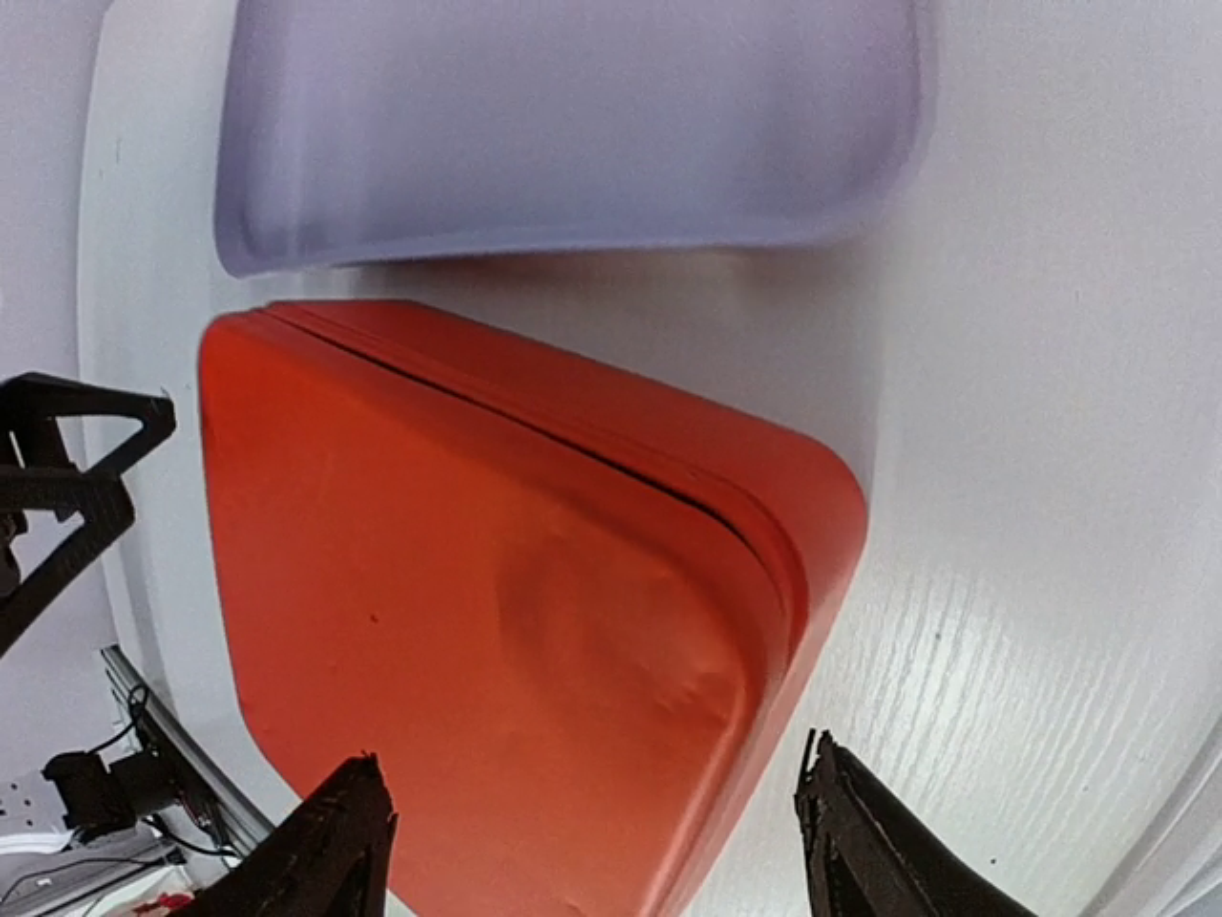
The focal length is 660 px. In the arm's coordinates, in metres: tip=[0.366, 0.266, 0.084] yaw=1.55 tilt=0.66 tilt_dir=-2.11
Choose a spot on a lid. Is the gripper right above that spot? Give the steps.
Lid: pixel (493, 591)
Going straight down, the gripper lands at: (642, 749)
Gap right in the image ≈ -0.032 m
Gap up in the image ≈ 0.024 m
Image right, in the arm's axes = (cos(yaw), sin(yaw)) = (cos(1.55), sin(1.55)) = (0.021, 1.000)
Image up, in the arm's axes = (-sin(yaw), cos(yaw)) = (-1.000, 0.021)
Move = gap right × image right + gap up × image up = -0.032 × (0.021, 1.000) + 0.024 × (-1.000, 0.021) = (-0.025, -0.031) m
Target = tip + move = (0.366, 0.266) + (-0.025, -0.031) = (0.341, 0.235) m
Distance to move = √((-0.025)² + (-0.031)²) = 0.040 m
Lined up (within 0.02 m)? 0.040 ≥ 0.02, so no
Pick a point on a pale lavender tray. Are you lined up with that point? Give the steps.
Pale lavender tray: pixel (396, 128)
Going straight down, the gripper lands at: (642, 749)
Gap right in the image ≈ -0.135 m
Gap up in the image ≈ 0.154 m
Image right, in the arm's axes = (cos(yaw), sin(yaw)) = (cos(1.55), sin(1.55)) = (0.021, 1.000)
Image up, in the arm's axes = (-sin(yaw), cos(yaw)) = (-1.000, 0.021)
Move = gap right × image right + gap up × image up = -0.135 × (0.021, 1.000) + 0.154 × (-1.000, 0.021) = (-0.157, -0.132) m
Target = tip + move = (0.366, 0.266) + (-0.157, -0.132) = (0.209, 0.134) m
Distance to move = √((-0.157)² + (-0.132)²) = 0.205 m
Lined up (within 0.02 m)? 0.205 ≥ 0.02, so no
